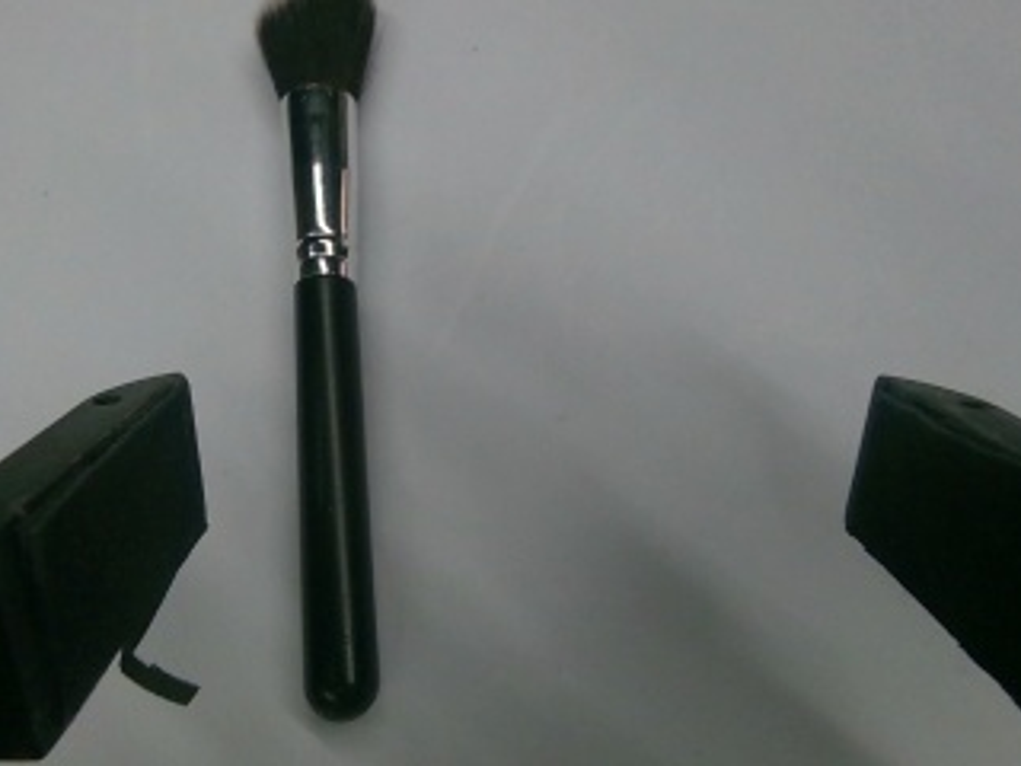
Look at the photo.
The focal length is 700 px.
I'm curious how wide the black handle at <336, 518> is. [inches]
0.4

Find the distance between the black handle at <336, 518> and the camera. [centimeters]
11.1

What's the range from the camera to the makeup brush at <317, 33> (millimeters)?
145

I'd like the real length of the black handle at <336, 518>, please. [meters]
0.073

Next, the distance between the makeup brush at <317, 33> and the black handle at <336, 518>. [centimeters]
10.2

